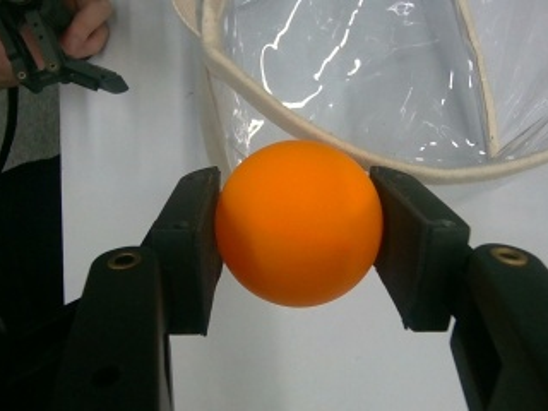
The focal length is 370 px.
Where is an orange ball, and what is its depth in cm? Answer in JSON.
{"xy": [297, 209], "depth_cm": 8.9}
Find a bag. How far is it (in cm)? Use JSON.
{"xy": [459, 89], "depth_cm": 32.6}
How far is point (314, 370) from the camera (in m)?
0.300
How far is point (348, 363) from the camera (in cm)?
29.8
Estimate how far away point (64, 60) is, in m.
0.270
